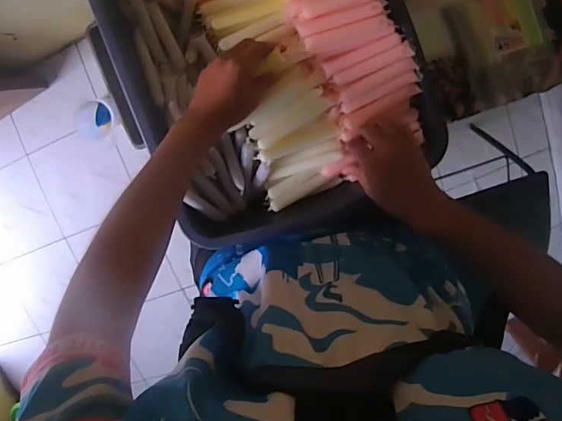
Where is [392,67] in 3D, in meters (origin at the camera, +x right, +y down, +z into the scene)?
(0.137, -0.173, 0.536)

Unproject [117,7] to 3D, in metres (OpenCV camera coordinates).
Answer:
(-0.211, -0.263, 0.535)

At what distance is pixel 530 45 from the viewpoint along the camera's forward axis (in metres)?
0.675

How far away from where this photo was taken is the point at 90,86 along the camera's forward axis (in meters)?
1.234

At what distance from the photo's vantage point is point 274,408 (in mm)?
275

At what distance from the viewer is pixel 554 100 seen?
1.351 m

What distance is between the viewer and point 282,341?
367 millimetres

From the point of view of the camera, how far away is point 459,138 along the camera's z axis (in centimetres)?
141.6

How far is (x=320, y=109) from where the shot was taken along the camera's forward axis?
1.909 ft

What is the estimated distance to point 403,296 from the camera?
456mm

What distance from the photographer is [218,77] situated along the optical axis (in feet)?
1.673
